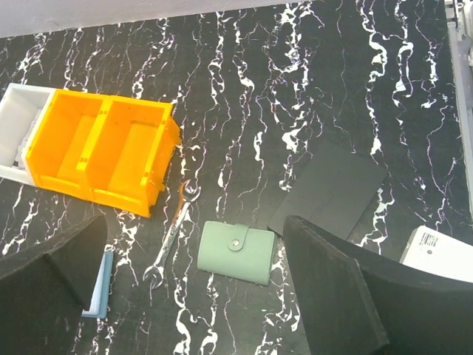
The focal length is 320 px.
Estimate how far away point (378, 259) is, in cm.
8.8
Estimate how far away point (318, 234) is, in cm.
11.2
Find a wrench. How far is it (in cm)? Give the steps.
Location: (188, 194)
Edge pixels: (151, 282), (190, 188)
Size in pixels = sqrt((190 - 151)^2 + (282 - 188)^2) = 102 px
Real size: about 16.3 cm
Depth = focal length * real size / size in pixels = 320 * 16.3 / 102 = 51.1 cm
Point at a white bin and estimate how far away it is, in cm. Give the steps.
Location: (14, 125)
Edge pixels: (4, 177), (24, 85)
Size in pixels = sqrt((24 - 4)^2 + (177 - 85)^2) = 94 px
Real size: about 18.3 cm
Depth = focal length * real size / size in pixels = 320 * 18.3 / 94 = 62.3 cm
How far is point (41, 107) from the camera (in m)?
0.69
